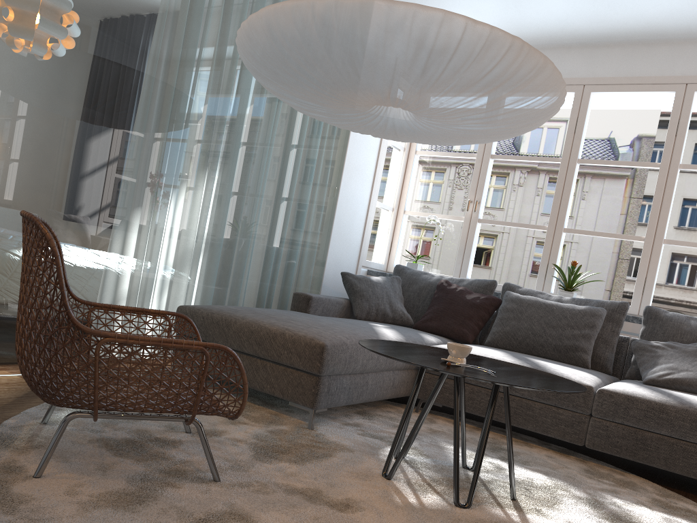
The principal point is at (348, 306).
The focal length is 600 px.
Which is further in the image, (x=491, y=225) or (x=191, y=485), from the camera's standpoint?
(x=491, y=225)

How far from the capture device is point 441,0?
4.32 meters

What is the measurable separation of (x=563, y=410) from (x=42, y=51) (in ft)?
9.55

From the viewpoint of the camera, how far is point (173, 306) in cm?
338

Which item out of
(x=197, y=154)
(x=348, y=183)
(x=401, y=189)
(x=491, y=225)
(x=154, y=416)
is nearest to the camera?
(x=154, y=416)

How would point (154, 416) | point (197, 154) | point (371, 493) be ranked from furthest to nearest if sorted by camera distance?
1. point (197, 154)
2. point (371, 493)
3. point (154, 416)

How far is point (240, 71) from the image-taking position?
3482 mm

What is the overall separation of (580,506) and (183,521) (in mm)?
1513

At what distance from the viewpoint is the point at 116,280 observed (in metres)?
3.04

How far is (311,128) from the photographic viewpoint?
4.12 metres

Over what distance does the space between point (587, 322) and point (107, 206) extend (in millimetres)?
2817

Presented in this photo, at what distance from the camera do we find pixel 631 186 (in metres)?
54.6

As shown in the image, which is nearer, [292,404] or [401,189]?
[292,404]

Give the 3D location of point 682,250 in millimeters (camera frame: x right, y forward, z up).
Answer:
(29204, 52651, 4883)

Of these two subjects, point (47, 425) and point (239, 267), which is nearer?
point (47, 425)

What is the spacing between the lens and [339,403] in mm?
2840

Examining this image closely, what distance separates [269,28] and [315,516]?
1748 millimetres

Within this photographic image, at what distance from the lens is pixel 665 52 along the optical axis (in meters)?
4.29

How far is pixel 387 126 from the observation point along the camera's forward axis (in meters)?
2.91

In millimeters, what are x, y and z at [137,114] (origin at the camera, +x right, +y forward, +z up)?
(-1039, 2969, 947)

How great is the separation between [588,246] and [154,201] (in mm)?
58856

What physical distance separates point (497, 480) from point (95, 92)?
246 cm

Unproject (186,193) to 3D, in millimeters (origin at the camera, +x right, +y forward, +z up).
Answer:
(-890, 3314, 626)
